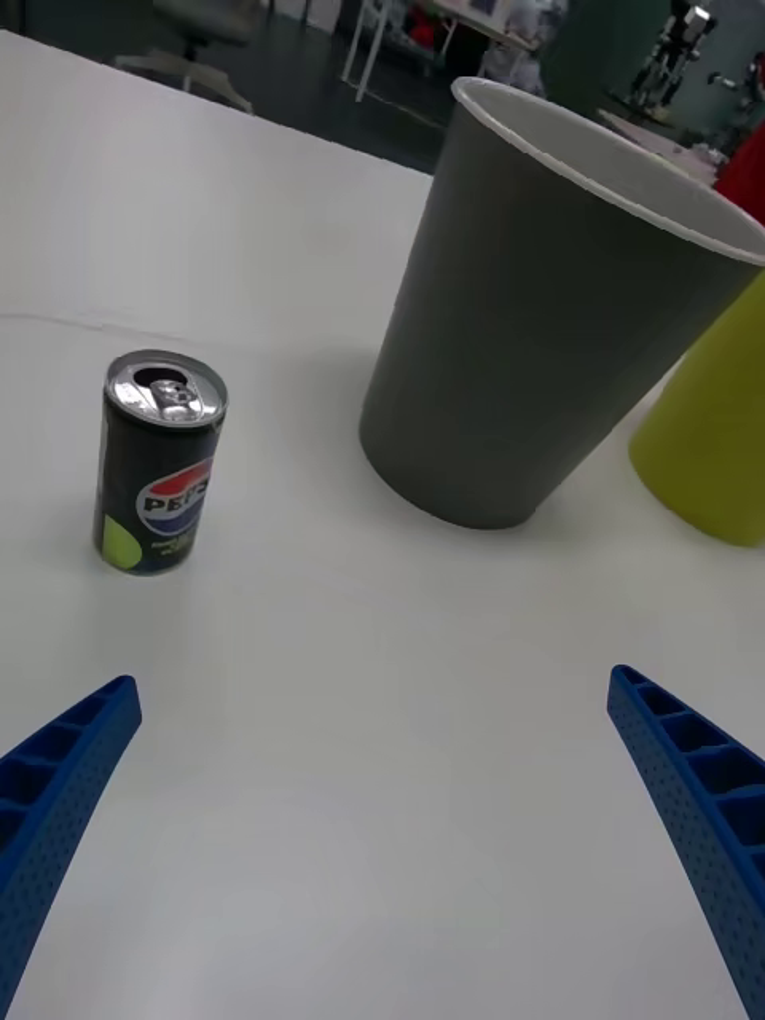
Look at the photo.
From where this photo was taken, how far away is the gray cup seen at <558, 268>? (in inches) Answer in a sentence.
The distance from the camera to the gray cup seen at <558, 268> comes out to 12.0 inches.

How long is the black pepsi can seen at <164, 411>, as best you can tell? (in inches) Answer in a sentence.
At its longest, the black pepsi can seen at <164, 411> measures roughly 4.4 inches.

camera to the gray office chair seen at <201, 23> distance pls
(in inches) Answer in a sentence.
The depth of the gray office chair seen at <201, 23> is 110.6 inches.

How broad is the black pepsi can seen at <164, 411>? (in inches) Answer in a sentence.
A grasp on the black pepsi can seen at <164, 411> requires a jaw opening of about 2.0 inches.

